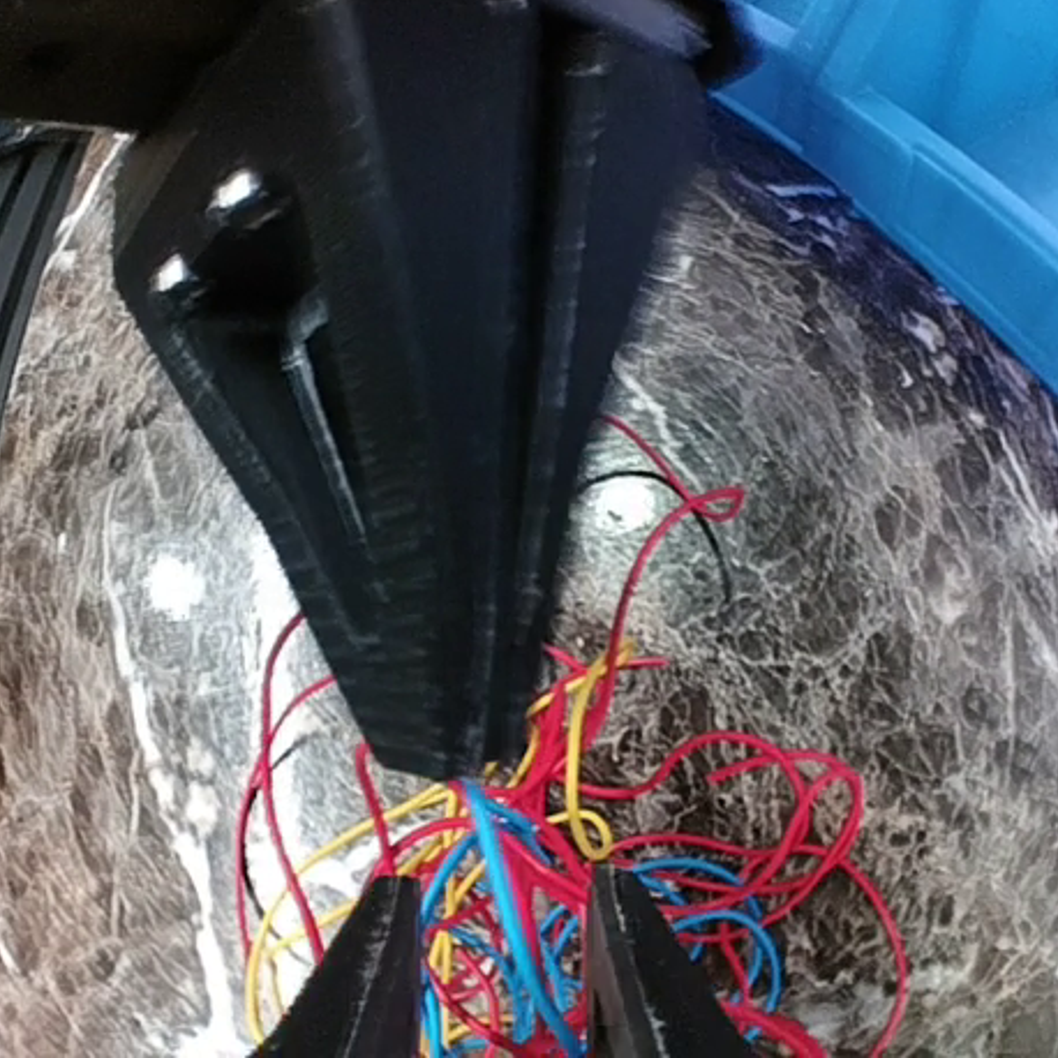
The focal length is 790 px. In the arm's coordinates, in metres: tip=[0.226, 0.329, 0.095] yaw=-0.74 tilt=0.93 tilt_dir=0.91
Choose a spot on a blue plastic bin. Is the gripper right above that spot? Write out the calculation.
Blue plastic bin: at (1042, 123)
Going straight down, the gripper lands at: (545, 898)
Offset right in the image ≈ 0.231 m
Offset up in the image ≈ 0.271 m
Image right, in the arm's axes = (cos(yaw), sin(yaw)) = (cos(-0.74), sin(-0.74)) = (0.738, -0.674)
Image up, in the arm's axes = (-sin(yaw), cos(yaw)) = (0.674, 0.738)
Move = offset right × image right + offset up × image up = 0.231 × (0.738, -0.674) + 0.271 × (0.674, 0.738) = (0.353, 0.044) m
New position = tip + move = (0.226, 0.329) + (0.353, 0.044) = (0.579, 0.373) m
Length of the move = √(0.353² + 0.044²) = 0.356 m
Lined up (within 0.02 m)? 0.356 ≥ 0.02, so no
